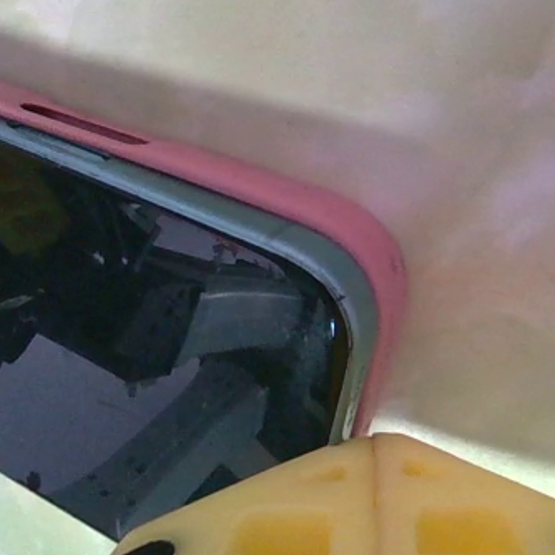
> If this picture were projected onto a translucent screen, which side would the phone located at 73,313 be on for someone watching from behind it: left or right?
right
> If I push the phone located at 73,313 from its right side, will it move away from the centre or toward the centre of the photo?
away from the centre
